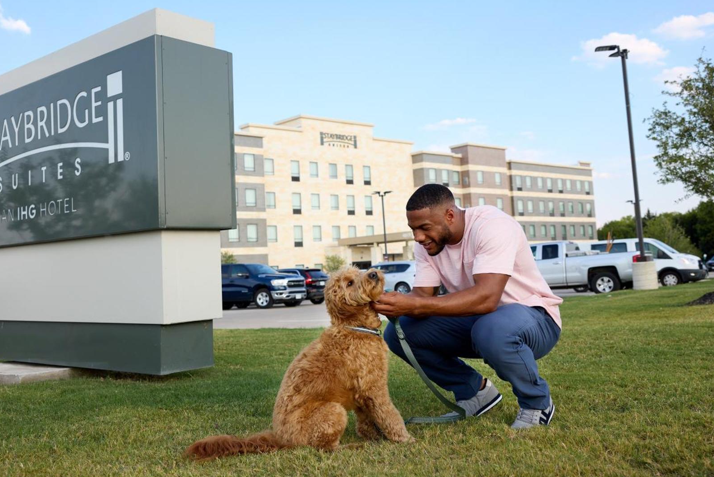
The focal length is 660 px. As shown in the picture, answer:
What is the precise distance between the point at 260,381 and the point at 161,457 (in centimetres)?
270

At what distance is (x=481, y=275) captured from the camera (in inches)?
156

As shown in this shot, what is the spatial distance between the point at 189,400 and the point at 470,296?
2728 millimetres

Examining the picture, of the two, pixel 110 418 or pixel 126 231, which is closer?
pixel 110 418

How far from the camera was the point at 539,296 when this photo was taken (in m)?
4.26

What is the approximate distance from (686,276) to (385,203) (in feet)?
147

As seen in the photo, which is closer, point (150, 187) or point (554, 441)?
point (554, 441)

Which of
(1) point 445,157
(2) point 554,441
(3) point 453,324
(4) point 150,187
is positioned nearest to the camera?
(2) point 554,441

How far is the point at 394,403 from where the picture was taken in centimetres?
503

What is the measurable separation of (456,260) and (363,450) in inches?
54.0

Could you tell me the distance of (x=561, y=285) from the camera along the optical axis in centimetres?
2213

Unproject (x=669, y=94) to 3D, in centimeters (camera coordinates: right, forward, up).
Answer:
(712, 1561, 328)

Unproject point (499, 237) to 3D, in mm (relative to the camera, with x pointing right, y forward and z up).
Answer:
(844, 3989, 6)

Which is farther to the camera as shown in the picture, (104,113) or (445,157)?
(445,157)

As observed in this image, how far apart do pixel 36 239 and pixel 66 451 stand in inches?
175

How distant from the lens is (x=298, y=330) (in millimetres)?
12735

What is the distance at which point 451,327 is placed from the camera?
426 cm

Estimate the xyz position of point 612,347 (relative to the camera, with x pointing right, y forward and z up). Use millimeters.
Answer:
(2832, 7511, -1214)

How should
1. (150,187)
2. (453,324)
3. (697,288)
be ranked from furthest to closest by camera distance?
1. (697,288)
2. (150,187)
3. (453,324)

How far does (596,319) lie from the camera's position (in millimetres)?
11845

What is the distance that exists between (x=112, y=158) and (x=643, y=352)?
19.1ft

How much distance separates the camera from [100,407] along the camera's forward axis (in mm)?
5272

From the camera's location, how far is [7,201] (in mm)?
7991
